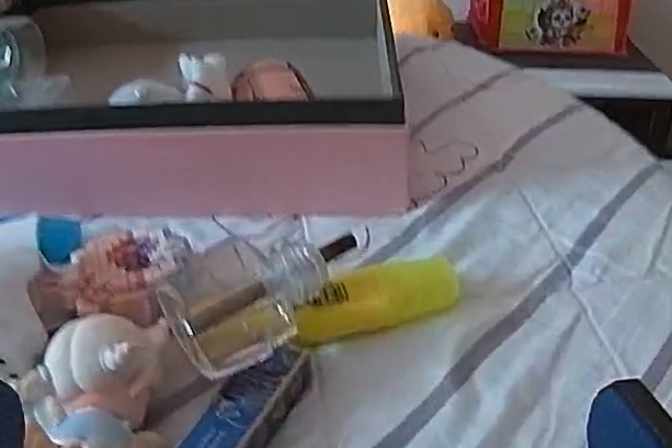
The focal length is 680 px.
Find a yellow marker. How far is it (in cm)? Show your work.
Location: (386, 294)
Opposite edges: (365, 267), (381, 333)
Apparent span = sqrt((381 - 365)^2 + (333 - 267)^2) = 68 px
Actual span ≈ 2.6 cm
Distance from the camera = focal length * actual span / apparent span = 680 * 2.6 / 68 = 26.0 cm
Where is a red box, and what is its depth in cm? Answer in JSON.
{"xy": [550, 9], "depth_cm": 127.7}
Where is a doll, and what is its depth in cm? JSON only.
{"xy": [90, 410], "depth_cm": 19.8}
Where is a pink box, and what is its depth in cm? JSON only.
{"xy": [150, 174], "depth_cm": 31.6}
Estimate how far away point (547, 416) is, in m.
0.209
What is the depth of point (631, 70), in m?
1.253
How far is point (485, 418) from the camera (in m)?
0.212
